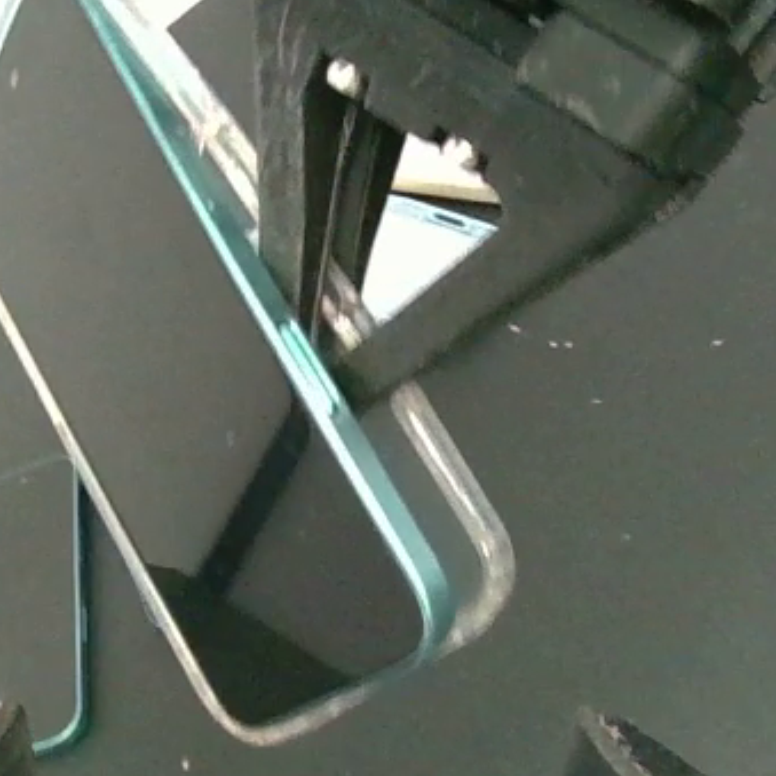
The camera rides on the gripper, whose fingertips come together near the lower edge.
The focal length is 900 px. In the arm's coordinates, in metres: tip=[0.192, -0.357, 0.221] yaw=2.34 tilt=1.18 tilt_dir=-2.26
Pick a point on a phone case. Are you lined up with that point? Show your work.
Phone case: pixel (481, 548)
Where the gripper would land if it went straight down: below the picture
Offset right in the picture: about 0.022 m
Offset up in the picture: about 0.056 m
Picture right, in the arm's axes = (cos(yaw), sin(yaw)) = (cos(2.34), sin(2.34)) = (-0.696, 0.718)
Picture up, in the arm's axes = (-sin(yaw), cos(yaw)) = (-0.718, -0.696)
Move = offset right * picture right + offset up * picture up = 0.022 * (-0.696, 0.718) + 0.056 * (-0.718, -0.696) = (-0.056, -0.023) m
Goal = tip + move = (0.192, -0.357) + (-0.056, -0.023) = (0.136, -0.380) m
Length of the move = sqrt((-0.056)^2 + (-0.023)^2) = 0.061 m
Lined up (within 0.02 m)? 0.061 >= 0.02, so no
